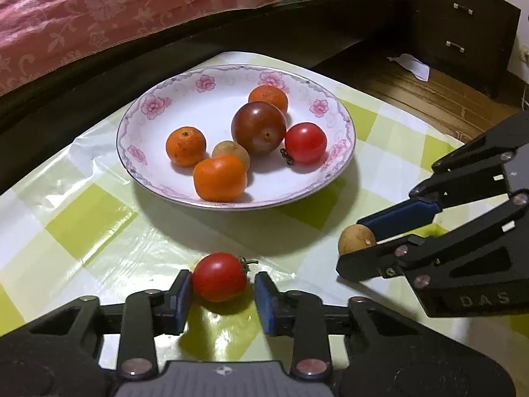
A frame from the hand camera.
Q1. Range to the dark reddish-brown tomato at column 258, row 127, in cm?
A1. 19.9 cm.

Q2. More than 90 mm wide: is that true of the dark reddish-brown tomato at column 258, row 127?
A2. No.

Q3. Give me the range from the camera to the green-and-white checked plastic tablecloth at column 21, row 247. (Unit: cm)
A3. 18.2 cm.

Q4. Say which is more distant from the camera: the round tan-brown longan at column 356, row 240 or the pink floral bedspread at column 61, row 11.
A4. The pink floral bedspread.

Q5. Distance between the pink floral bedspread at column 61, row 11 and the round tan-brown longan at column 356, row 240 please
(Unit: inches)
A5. 11.7 in.

